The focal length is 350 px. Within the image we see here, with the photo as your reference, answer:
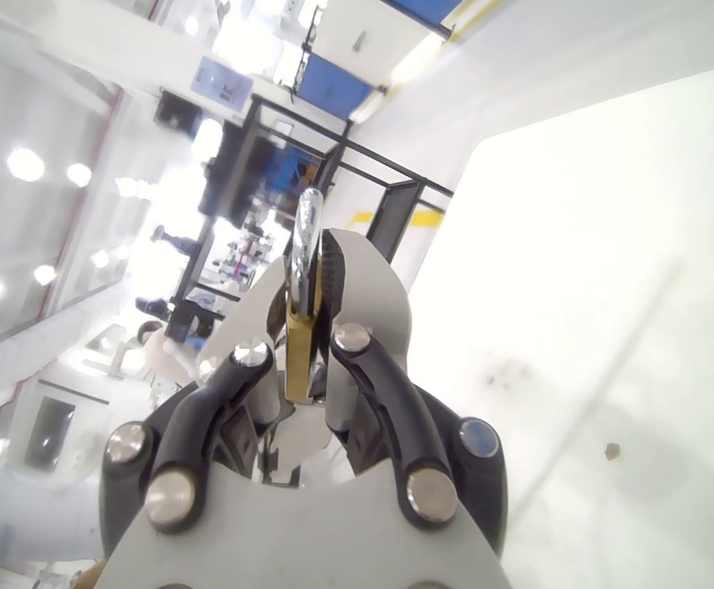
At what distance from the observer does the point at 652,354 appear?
29.7cm

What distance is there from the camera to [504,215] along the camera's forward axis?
0.518 metres

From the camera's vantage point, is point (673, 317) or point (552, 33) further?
point (552, 33)

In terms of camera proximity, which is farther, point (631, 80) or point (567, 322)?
point (631, 80)

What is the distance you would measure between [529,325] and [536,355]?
35 millimetres

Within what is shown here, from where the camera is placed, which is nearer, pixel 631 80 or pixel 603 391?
pixel 603 391

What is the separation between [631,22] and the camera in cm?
117.5

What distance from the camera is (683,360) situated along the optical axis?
0.908 ft

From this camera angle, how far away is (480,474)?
0.075 metres

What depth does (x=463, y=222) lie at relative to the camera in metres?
0.608

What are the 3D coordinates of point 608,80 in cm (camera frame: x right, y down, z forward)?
(89.2, -74.8, 121.2)

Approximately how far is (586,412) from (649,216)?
7.37 inches

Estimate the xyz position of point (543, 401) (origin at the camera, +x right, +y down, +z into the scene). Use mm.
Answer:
(183, 105, 371)

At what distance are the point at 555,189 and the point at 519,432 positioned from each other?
0.950ft

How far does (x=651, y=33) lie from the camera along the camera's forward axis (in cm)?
109.0

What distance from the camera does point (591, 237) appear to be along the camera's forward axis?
38.0 centimetres

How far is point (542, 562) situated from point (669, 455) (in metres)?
0.141

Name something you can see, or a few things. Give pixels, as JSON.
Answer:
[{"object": "brass padlock", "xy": [300, 344]}]
